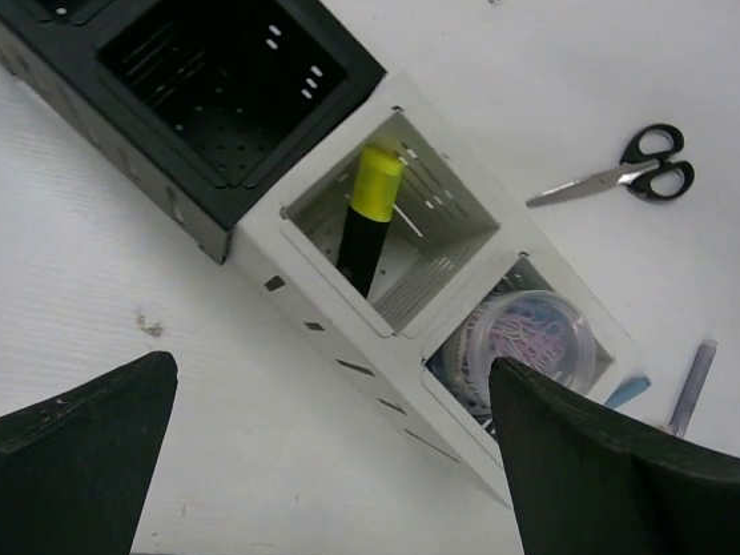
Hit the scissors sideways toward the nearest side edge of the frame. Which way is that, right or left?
Right.
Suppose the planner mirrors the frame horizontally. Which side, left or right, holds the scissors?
Left.
